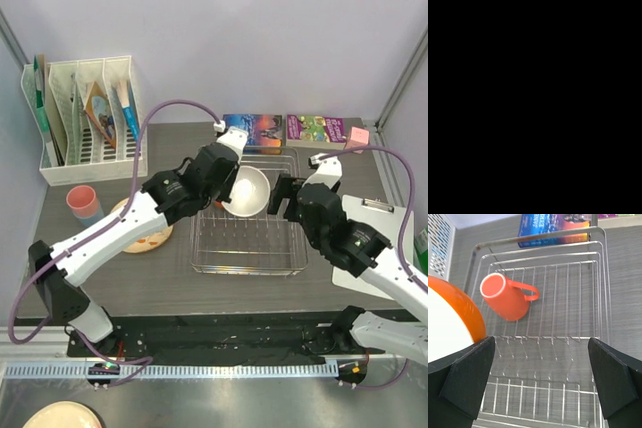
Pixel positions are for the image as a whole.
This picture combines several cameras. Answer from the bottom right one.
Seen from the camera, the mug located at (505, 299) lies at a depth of 14 in.
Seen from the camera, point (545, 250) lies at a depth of 20 in.
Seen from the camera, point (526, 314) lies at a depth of 18 in.
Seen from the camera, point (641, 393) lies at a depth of 3 in.
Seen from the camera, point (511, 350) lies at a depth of 17 in.
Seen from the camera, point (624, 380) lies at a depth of 3 in.
